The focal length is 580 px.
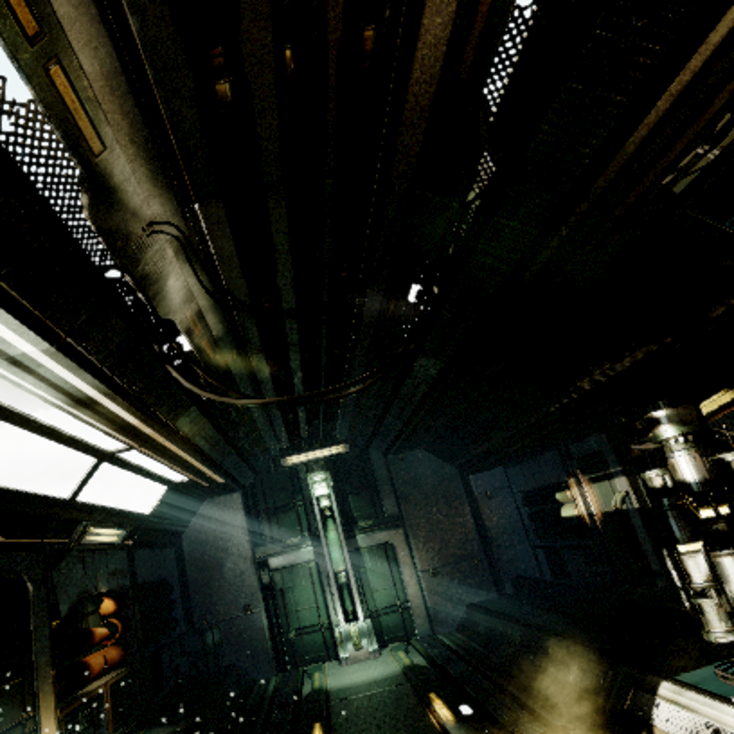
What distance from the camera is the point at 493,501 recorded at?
14408 mm

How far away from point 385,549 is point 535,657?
5.20 m

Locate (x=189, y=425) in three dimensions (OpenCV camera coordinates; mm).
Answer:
(-2323, 748, 7284)

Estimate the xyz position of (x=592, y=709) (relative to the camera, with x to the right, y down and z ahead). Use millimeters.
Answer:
(2471, 3824, 6999)

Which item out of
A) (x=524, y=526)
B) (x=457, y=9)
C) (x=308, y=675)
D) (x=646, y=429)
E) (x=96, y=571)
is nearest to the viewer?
(x=457, y=9)

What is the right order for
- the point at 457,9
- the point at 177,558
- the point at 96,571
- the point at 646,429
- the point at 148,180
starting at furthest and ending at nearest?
the point at 177,558, the point at 96,571, the point at 646,429, the point at 148,180, the point at 457,9

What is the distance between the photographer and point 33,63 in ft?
7.46

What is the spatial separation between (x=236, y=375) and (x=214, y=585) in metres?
7.82

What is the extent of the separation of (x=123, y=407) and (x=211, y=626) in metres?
8.36

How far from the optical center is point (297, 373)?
8977mm

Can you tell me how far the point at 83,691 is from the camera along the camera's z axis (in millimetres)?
7408

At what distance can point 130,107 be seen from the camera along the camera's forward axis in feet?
9.20

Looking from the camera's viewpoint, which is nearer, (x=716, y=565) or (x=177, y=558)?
(x=716, y=565)

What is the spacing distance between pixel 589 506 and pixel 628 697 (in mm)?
4664

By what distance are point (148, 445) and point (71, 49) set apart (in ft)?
18.1

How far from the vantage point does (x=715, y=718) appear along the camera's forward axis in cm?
533

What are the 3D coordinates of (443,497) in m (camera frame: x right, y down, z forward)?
(1.74, 3.10, 14.31)

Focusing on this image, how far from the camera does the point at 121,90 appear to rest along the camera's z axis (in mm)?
2692

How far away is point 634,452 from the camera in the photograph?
950cm

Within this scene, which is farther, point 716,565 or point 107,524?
point 107,524

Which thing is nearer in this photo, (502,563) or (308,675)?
(308,675)

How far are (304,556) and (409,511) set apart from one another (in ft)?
8.82

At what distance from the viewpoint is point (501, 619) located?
36.7ft
